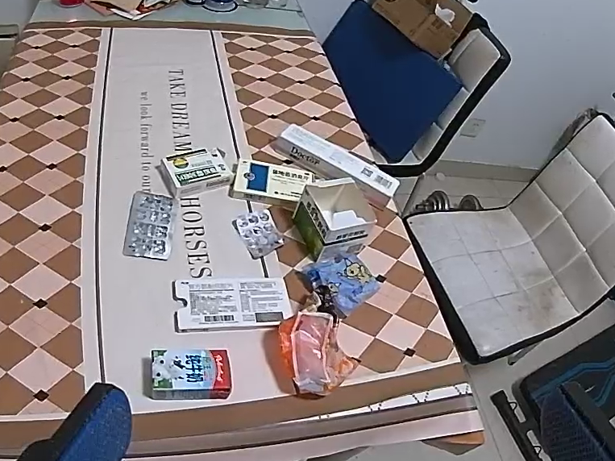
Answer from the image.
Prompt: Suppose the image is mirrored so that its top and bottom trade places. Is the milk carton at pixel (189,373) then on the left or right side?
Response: left

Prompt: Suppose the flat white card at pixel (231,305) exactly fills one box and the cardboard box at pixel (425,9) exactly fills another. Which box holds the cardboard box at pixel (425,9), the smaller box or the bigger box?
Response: the bigger box

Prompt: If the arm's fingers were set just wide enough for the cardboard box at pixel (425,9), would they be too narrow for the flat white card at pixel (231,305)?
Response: no

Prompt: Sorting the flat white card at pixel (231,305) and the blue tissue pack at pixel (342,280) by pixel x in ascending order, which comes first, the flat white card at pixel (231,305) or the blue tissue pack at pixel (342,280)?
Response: the flat white card

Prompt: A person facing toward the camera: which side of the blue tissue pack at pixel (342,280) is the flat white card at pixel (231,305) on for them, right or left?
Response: right

